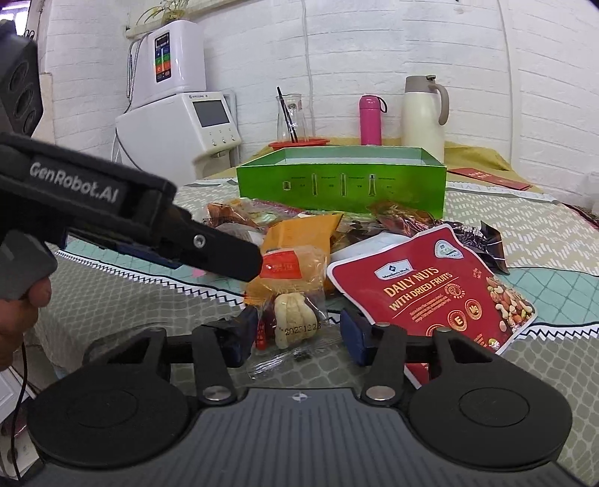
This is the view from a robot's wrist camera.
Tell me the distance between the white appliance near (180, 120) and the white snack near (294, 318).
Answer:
approx. 83.6 cm
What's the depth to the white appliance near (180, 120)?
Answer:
approx. 76.0 cm
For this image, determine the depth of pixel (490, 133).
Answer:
approx. 67.7 cm
